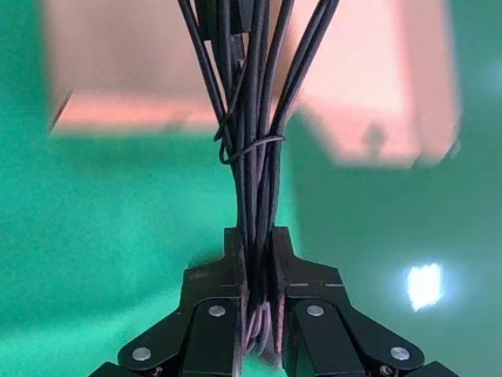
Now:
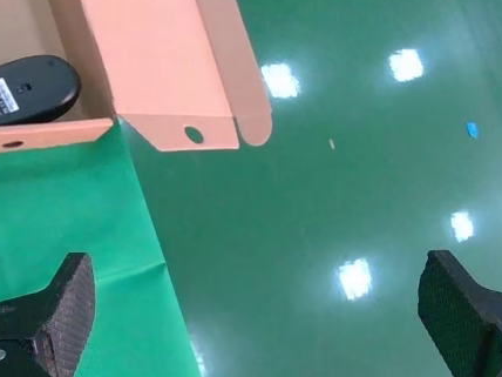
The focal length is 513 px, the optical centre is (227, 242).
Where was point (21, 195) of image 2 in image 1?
[160, 185]
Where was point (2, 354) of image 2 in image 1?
on the gripper
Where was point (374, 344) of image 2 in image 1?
out of view
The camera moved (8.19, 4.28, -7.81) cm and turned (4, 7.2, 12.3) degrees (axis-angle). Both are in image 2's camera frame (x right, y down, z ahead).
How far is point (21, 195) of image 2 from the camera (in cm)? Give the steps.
Same point in image 1: (160, 185)
Lens distortion: small
With the camera's turn undone = (160, 185) rotated by (-4, -7.2, -12.3) degrees = (87, 243)
Shift in x = 87 - 21 = 66 px
Pixels from centre = 87 - 227 = -140 px
Depth = (focal length * move right - pixels from centre * move ahead) / shift = (513 * 8.19 - (-140) * (-7.81)) / 66 = (4201.47 - 1093.4) / 66 = 3108.07 / 66 = 47.1 cm
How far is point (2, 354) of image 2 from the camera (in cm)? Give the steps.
Same point in image 1: it moves with the camera, so can't triangulate
Estimated depth ~ 10.0 cm
